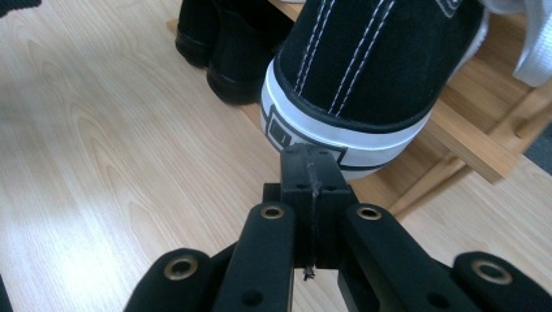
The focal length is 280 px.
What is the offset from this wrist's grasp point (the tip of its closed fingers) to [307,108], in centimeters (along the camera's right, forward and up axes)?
(0.8, 3.5, 3.1)

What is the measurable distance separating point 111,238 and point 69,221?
50mm

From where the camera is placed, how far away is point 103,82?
40.2 centimetres

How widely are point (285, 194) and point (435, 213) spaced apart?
340 millimetres

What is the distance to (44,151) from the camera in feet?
1.11

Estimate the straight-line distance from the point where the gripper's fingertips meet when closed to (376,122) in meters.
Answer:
0.06

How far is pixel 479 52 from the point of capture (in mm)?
218

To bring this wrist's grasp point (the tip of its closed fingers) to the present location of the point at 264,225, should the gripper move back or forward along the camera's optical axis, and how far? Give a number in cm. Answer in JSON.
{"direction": "back", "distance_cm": 4.4}

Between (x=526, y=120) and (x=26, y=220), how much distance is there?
449 mm

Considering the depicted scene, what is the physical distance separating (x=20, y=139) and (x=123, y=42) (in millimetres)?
204

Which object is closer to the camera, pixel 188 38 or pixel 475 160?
pixel 475 160

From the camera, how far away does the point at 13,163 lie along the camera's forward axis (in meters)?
0.33

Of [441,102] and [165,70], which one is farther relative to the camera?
[165,70]

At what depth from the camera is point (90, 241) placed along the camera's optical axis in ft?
0.96

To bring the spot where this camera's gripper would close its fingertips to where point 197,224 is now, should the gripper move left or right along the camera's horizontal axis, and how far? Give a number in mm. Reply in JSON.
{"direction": "left", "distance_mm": 96}

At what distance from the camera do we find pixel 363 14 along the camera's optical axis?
0.406 ft

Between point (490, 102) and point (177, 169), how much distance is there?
31.2 centimetres

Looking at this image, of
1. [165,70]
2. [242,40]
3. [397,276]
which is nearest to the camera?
[397,276]

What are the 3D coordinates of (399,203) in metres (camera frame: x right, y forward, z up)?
(0.151, 0.345, -0.059)

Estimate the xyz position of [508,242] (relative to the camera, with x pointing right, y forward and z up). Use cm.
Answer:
(28.3, 34.2, -10.6)

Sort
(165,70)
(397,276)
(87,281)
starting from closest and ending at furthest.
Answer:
(397,276)
(87,281)
(165,70)

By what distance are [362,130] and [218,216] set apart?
22.4 centimetres

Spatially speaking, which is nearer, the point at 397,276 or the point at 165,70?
the point at 397,276

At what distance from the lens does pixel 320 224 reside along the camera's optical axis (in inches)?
3.17

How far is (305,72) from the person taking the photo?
0.15 metres

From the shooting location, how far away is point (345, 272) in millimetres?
78

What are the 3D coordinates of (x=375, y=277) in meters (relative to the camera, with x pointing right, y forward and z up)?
(0.020, 0.057, -0.025)
